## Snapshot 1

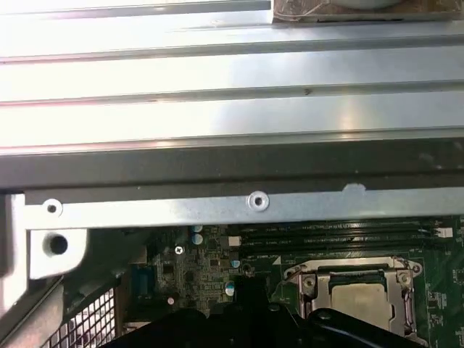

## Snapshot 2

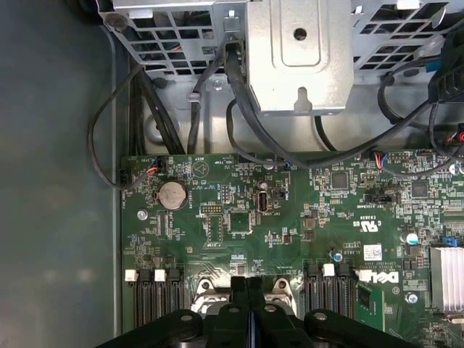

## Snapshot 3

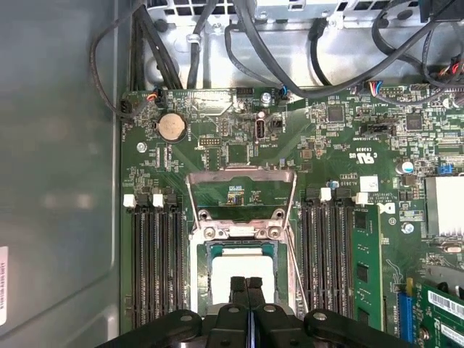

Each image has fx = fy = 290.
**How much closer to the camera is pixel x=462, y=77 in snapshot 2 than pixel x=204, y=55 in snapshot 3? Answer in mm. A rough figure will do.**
93

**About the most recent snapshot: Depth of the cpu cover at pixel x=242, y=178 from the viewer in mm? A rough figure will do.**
212

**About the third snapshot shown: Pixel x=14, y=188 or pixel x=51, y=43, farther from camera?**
pixel x=51, y=43

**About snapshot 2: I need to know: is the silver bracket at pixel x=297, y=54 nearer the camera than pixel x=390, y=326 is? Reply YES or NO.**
YES

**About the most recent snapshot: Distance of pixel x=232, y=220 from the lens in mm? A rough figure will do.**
210

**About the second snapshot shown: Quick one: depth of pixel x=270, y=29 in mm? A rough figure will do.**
133

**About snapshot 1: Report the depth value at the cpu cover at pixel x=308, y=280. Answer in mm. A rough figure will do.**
207

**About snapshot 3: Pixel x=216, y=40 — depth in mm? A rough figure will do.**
237

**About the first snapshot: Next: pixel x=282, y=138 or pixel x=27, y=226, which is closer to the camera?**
pixel x=27, y=226

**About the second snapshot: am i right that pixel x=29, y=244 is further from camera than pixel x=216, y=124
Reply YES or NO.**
NO

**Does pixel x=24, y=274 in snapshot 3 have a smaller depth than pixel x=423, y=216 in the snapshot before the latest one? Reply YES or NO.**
YES

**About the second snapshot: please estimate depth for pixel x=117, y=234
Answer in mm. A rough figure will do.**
211

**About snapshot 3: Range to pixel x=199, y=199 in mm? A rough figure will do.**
213

